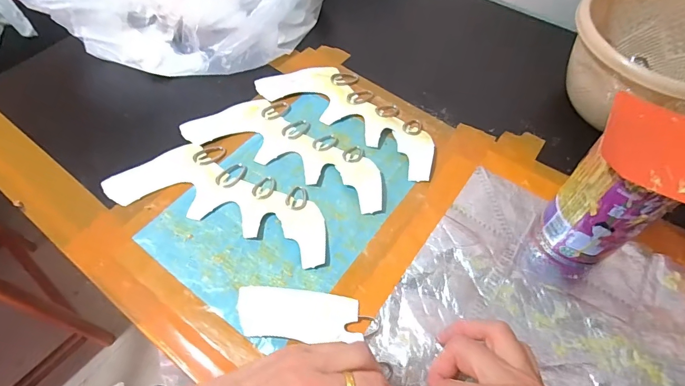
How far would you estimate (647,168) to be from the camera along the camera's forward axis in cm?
25.5

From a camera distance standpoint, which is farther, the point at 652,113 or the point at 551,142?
the point at 551,142

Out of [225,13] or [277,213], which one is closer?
[277,213]

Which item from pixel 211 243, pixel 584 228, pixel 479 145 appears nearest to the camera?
pixel 584 228

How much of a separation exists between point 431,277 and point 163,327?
21.9cm

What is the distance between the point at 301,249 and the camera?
1.134 ft

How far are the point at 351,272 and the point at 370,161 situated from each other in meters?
0.121

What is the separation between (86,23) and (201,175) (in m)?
0.249

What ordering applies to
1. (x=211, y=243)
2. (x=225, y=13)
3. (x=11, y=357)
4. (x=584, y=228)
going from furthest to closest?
(x=11, y=357), (x=225, y=13), (x=211, y=243), (x=584, y=228)

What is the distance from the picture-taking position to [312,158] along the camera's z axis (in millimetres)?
399

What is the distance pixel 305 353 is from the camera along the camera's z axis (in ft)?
0.858

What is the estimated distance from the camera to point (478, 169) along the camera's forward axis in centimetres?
40.0

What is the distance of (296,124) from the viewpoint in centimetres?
42.6

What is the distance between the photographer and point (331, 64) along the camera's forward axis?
0.479 metres

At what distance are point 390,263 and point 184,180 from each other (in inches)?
8.32

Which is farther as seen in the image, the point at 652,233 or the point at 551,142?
the point at 551,142

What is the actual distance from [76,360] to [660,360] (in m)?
1.061

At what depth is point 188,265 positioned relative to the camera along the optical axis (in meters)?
0.338

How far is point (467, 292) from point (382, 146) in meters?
0.166

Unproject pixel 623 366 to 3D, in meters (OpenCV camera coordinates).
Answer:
(0.212, 0.131, 0.298)

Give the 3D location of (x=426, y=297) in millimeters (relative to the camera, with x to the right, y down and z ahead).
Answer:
(70, 87, 329)

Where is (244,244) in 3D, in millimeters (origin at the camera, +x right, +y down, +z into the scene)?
(-87, 46, 350)

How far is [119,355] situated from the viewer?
3.156 ft
